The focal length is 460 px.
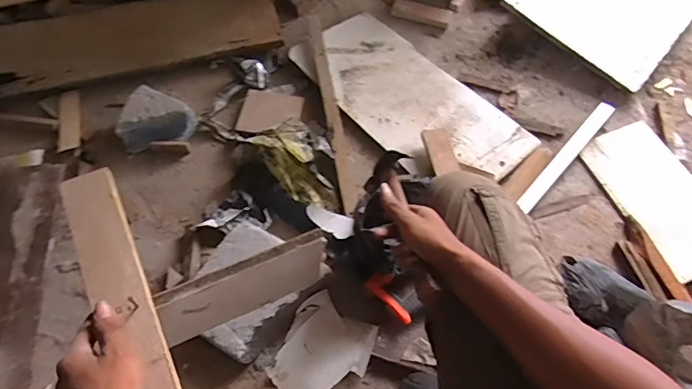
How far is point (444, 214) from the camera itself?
0.600m

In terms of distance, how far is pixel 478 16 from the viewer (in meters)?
1.156

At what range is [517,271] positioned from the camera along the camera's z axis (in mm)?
528

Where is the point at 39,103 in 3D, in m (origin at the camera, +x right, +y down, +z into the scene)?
(-0.659, -0.197, 1.012)

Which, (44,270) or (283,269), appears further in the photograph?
(44,270)

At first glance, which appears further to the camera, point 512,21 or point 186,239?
point 512,21

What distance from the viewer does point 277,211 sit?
889mm

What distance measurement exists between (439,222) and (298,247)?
0.561 ft

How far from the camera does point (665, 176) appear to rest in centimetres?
94.1

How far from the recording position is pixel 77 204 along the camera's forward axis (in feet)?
1.731

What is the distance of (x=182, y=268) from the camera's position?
0.826 metres

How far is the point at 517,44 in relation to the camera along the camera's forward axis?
1.090 metres

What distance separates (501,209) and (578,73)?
0.647 metres

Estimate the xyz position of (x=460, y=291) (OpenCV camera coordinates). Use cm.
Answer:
(12.9, 10.9, 51.2)

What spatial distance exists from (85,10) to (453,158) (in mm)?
915

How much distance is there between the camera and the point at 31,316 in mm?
773

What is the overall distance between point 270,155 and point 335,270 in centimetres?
25.8

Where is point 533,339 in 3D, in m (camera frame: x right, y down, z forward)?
(0.186, 0.144, 0.449)

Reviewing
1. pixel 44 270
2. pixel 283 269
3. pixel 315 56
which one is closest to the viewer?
pixel 283 269

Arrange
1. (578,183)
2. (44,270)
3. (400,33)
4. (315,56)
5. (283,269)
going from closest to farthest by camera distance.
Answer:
1. (283,269)
2. (44,270)
3. (578,183)
4. (315,56)
5. (400,33)

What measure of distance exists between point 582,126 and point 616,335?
1.633ft

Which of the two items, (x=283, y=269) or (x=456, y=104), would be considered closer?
(x=283, y=269)

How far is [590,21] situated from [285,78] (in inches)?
30.69
